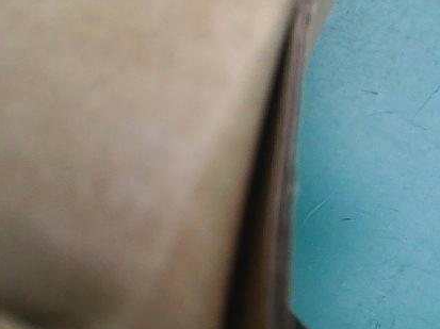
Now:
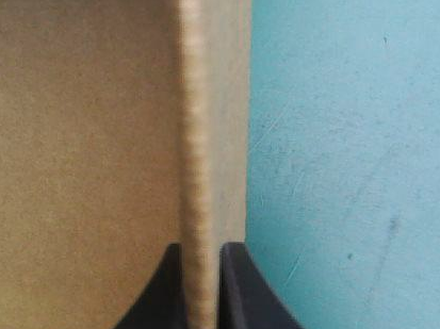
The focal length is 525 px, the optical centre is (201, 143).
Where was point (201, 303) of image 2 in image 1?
moved
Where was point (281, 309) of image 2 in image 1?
on the gripper
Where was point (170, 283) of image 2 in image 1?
on the gripper
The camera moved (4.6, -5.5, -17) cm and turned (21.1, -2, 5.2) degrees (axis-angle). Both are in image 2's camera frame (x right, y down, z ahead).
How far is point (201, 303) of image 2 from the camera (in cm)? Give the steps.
In image 1: it moved, so can't triangulate
Depth by eye ≈ 9.6 cm
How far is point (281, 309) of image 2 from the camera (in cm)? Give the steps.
In image 1: it moves with the camera, so can't triangulate
Depth by eye ≈ 8.9 cm
